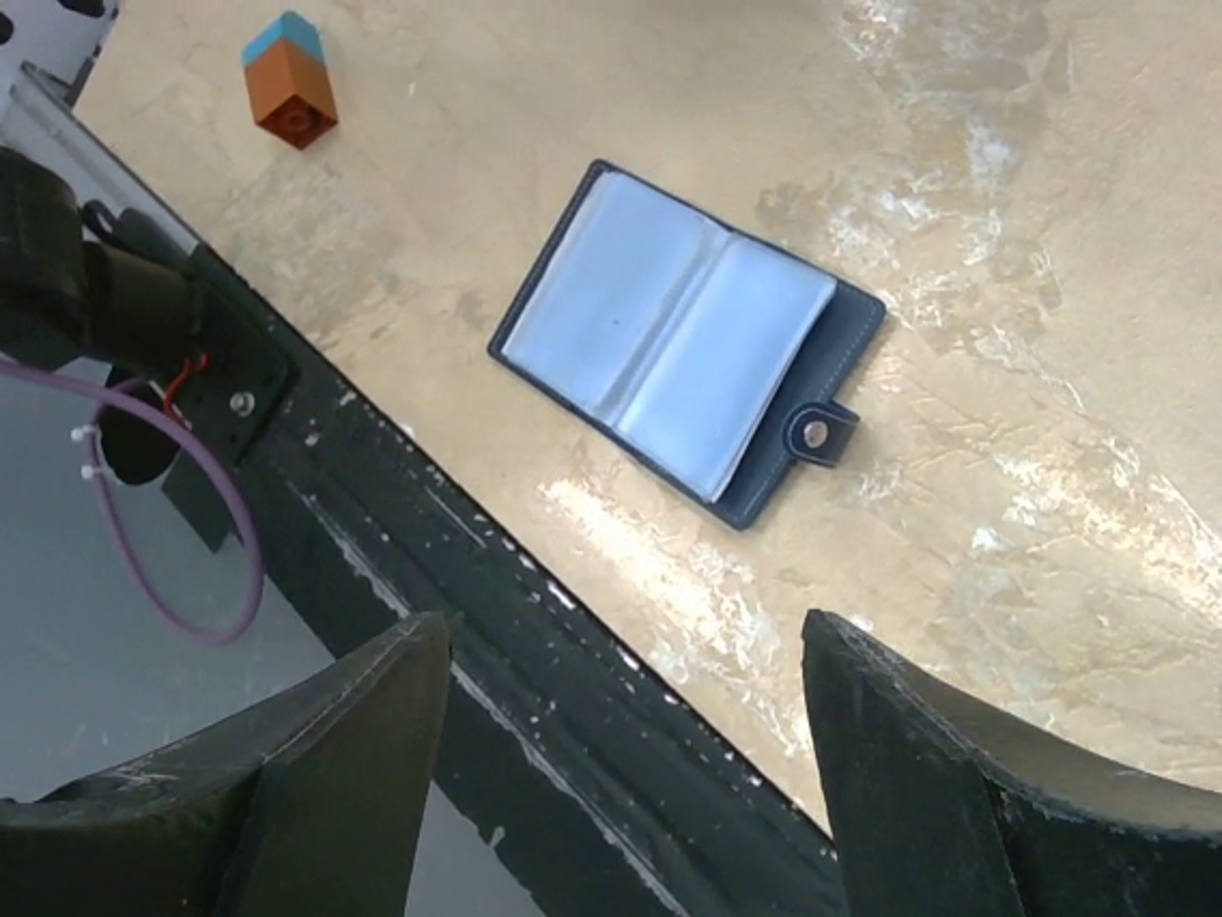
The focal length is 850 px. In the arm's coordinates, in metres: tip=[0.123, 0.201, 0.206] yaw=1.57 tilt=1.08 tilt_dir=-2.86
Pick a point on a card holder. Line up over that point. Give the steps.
Card holder: pixel (670, 328)
Where the gripper would land: (857, 638)
Gap right in the image ≈ -0.068 m
Gap up in the image ≈ 0.127 m
Image right, in the arm's axes = (cos(yaw), sin(yaw)) = (cos(1.57), sin(1.57)) = (0.001, 1.000)
Image up, in the arm's axes = (-sin(yaw), cos(yaw)) = (-1.000, 0.001)
Move = gap right × image right + gap up × image up = -0.068 × (0.001, 1.000) + 0.127 × (-1.000, 0.001) = (-0.127, -0.068) m
Goal = tip + move = (0.123, 0.201) + (-0.127, -0.068) = (-0.004, 0.133) m
Distance to move = √((-0.127)² + (-0.068)²) = 0.144 m
Lined up already (within 0.02 m)? 0.144 ≥ 0.02, so no
